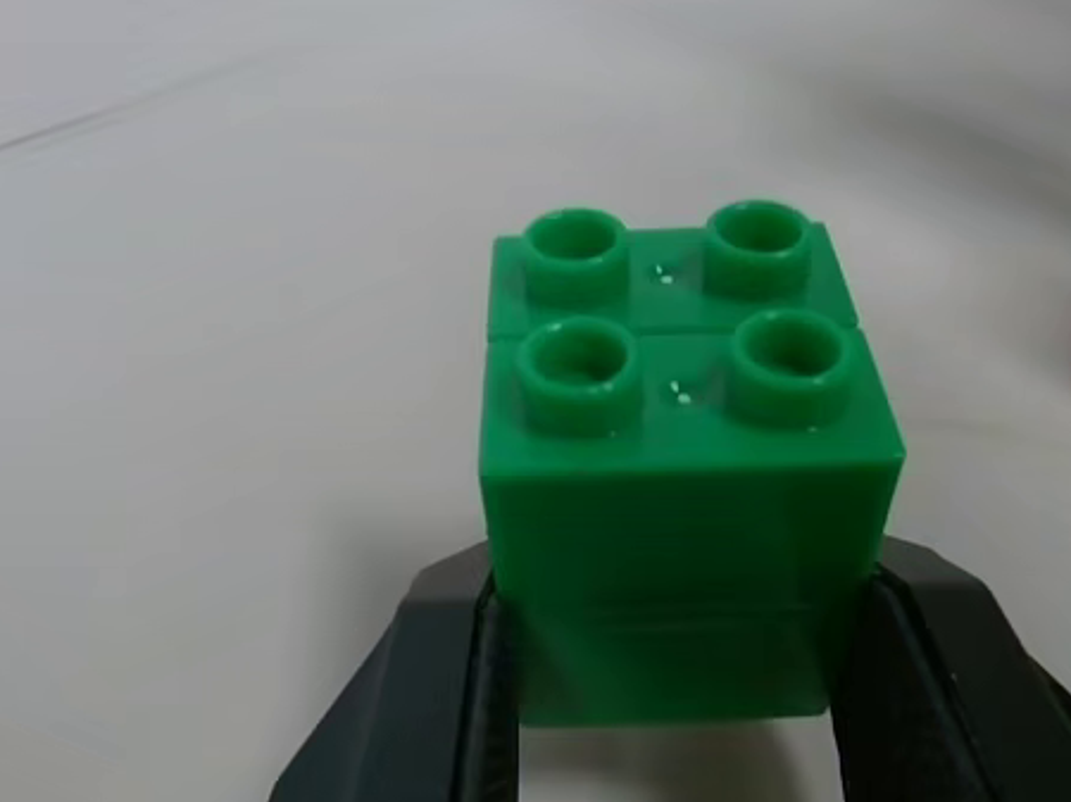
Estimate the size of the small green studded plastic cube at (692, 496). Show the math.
Real size: about 5.0 cm
Endpoints: (682, 229), (702, 719)
Size in pixels = sqrt((702 - 682)^2 + (719 - 229)^2) = 490 px
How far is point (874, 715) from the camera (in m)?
0.08
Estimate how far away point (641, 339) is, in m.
0.09
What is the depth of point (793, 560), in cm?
8.0
